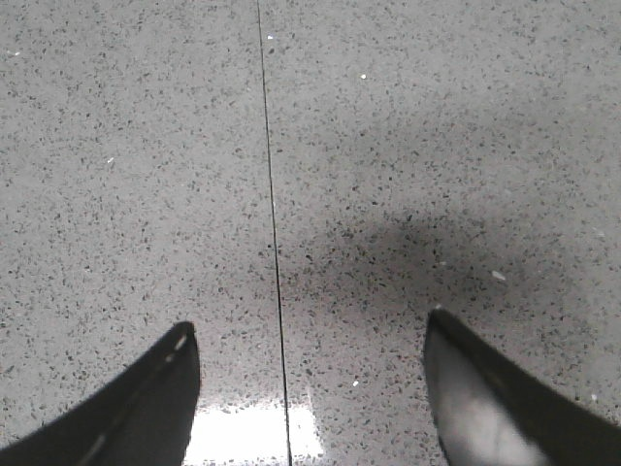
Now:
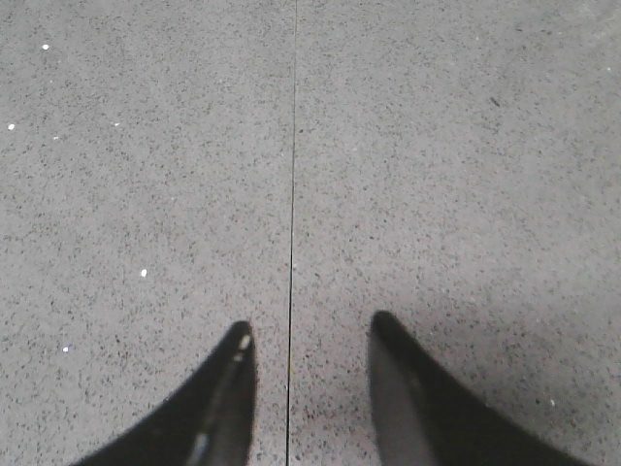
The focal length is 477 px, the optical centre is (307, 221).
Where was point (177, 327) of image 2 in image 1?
[141, 337]
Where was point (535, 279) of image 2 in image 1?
[577, 246]
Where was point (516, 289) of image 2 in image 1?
[554, 261]
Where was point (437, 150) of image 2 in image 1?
[454, 74]
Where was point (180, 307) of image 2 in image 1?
[141, 310]
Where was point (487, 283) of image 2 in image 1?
[519, 256]
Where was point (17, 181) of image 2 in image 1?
out of view
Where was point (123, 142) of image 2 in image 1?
[30, 82]
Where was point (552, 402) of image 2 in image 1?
[592, 396]
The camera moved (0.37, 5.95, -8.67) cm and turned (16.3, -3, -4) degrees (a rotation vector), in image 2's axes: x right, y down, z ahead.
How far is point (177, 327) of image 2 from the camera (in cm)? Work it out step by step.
Same point in image 1: (141, 337)
Lens distortion: small
Without the rotation = (141, 337) rotated by (-16.3, 3, 4) degrees = (138, 479)
Disparity in y = 479 − 327 = 152 px
Pixels from centre = 479 − 221 = 258 px
Depth = (focal length × move down − pixels from centre × move ahead) / disparity = (477 × 5.95 − 258 × (-8.67)) / 152 = (2838.15 − (-2236.86)) / 152 = 5075.01 / 152 = 33.4 cm
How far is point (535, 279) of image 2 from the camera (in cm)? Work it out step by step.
Same point in image 1: (577, 246)
Lens distortion: small
Without the rotation = (577, 246) rotated by (-16.3, 3, 4) degrees = (623, 414)
Disparity in y = 414 − 279 = 135 px
Pixels from centre = 414 − 221 = 193 px
Depth = (focal length × move down − pixels from centre × move ahead) / disparity = (477 × 5.95 − 193 × (-8.67)) / 135 = (2838.15 − (-1673.31)) / 135 = 4511.46 / 135 = 33.4 cm
